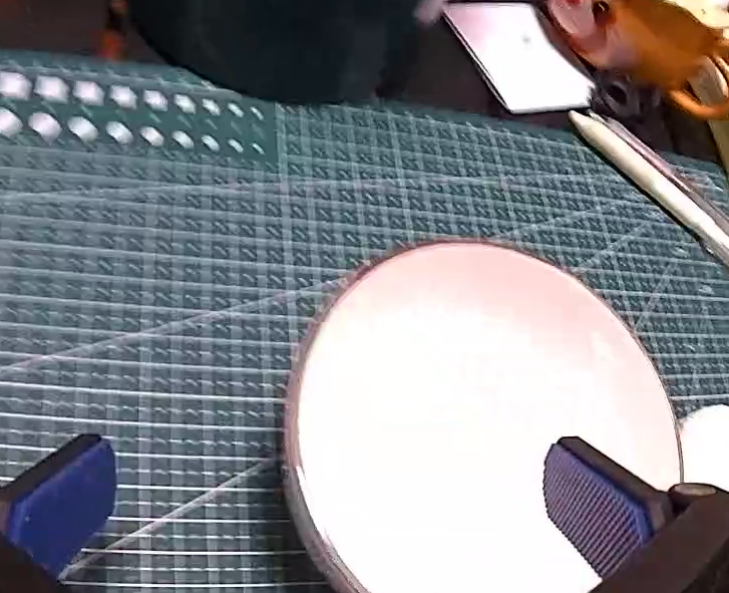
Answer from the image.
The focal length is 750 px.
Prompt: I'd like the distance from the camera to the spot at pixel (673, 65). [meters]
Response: About 0.370 m

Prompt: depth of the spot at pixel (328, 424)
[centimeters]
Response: About 17.2 cm

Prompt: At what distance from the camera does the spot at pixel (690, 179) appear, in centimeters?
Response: About 38.5 cm

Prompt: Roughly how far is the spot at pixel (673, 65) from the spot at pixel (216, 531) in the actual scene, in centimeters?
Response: About 33.2 cm

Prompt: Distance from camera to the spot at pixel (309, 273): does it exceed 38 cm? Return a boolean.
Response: False

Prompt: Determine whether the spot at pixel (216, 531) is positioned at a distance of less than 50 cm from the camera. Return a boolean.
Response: True

